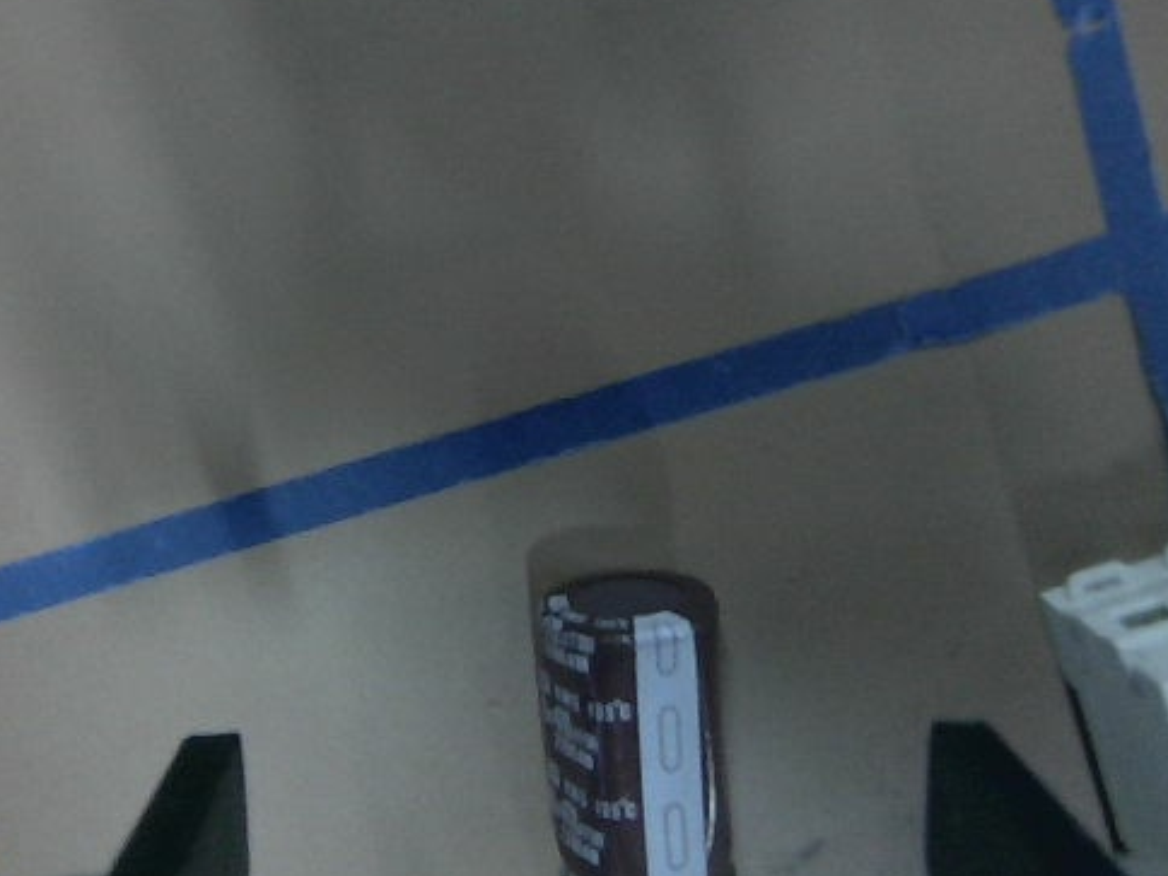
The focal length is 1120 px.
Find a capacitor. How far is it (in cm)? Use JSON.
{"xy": [623, 638], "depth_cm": 18.5}
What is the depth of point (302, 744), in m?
0.210
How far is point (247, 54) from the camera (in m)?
0.194
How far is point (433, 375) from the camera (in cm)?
20.0
